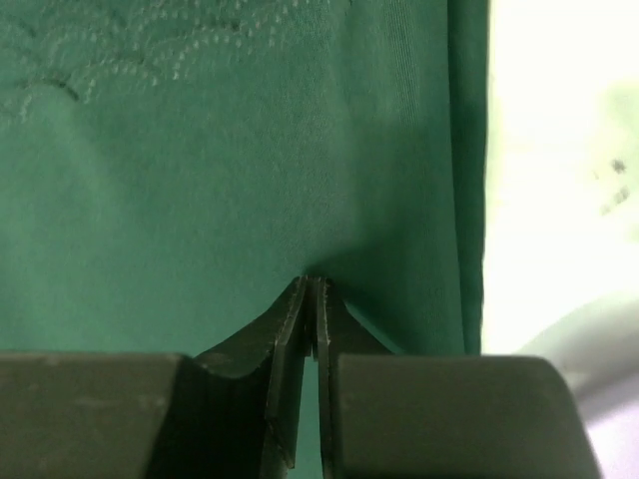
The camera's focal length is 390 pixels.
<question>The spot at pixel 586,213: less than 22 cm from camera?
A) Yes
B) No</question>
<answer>A</answer>
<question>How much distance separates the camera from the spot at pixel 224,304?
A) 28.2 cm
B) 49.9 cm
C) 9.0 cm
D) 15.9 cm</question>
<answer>D</answer>
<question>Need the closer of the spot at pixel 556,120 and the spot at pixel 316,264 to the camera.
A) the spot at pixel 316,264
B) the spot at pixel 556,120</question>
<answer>B</answer>
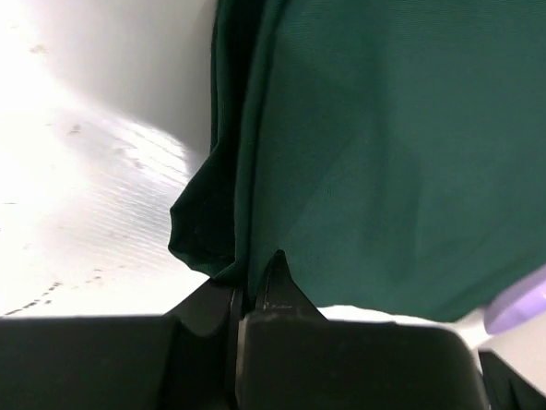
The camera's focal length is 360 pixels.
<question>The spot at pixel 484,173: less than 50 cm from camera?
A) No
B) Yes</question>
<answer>B</answer>
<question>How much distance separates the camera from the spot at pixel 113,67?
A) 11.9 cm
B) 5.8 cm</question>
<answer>A</answer>
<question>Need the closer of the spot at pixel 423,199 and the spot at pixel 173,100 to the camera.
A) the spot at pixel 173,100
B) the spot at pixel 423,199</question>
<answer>A</answer>
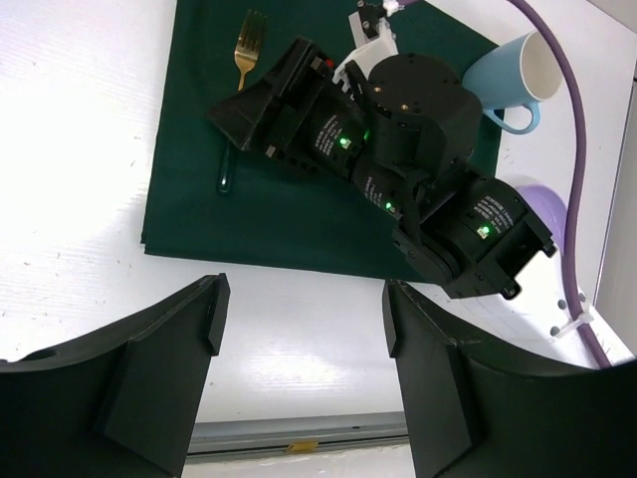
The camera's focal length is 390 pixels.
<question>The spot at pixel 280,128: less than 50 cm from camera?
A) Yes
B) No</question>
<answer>A</answer>
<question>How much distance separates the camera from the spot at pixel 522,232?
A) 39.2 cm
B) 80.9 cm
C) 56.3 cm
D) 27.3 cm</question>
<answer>D</answer>
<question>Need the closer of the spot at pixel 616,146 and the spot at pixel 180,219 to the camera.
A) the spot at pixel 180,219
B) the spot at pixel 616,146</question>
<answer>A</answer>
